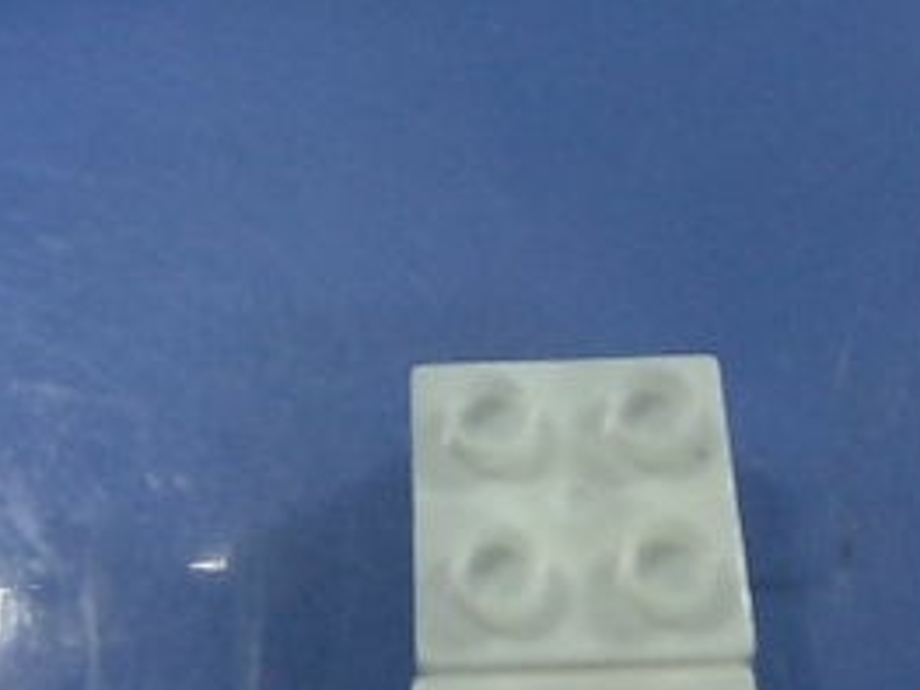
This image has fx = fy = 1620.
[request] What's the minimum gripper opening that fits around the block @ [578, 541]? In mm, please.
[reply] 32 mm
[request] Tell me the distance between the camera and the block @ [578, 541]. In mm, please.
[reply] 158 mm
